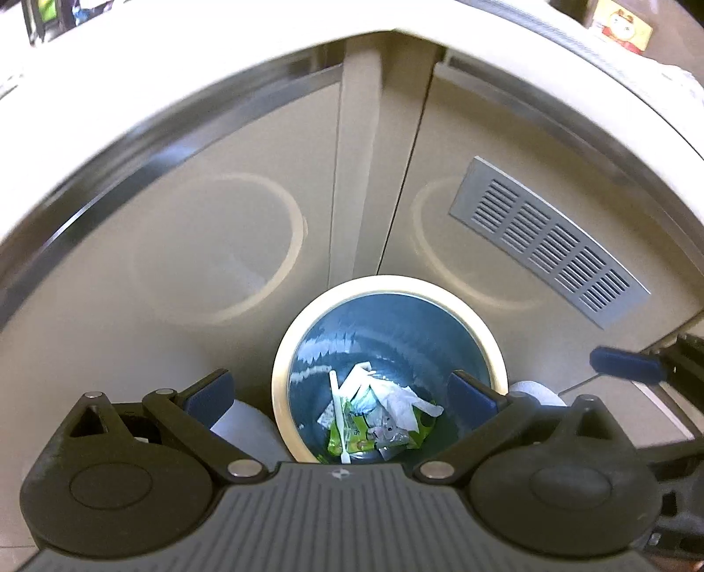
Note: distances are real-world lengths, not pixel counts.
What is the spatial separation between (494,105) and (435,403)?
18.24 inches

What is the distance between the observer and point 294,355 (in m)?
0.37

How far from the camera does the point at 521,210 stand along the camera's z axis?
27.4cm

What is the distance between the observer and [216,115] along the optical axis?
0.15 m

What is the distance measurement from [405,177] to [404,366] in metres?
0.35

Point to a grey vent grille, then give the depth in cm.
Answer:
[546,237], 27.4 cm

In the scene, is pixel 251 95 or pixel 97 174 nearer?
pixel 97 174

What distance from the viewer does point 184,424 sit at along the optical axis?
0.247 feet

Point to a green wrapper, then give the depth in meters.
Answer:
(352,433), 0.535 meters

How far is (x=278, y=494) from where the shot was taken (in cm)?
5.1

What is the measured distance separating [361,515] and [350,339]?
1.605ft

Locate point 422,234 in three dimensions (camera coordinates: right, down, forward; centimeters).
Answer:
(9.8, -7.4, 39.3)

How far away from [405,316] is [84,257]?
407 millimetres

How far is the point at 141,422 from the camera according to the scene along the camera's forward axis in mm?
81

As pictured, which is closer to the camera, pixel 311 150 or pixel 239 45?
pixel 239 45

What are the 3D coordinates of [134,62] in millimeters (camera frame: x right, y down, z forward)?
(-84, -94, 87)

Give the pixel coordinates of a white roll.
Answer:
(247, 429)

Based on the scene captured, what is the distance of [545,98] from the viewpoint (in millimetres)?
174

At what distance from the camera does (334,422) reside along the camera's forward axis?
0.56 meters

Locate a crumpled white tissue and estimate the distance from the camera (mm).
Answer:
(398, 403), 528 mm

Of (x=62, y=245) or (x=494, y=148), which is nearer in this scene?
(x=62, y=245)

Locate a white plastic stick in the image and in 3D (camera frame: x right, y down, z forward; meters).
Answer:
[337,414], at (-0.009, 0.212, 0.556)
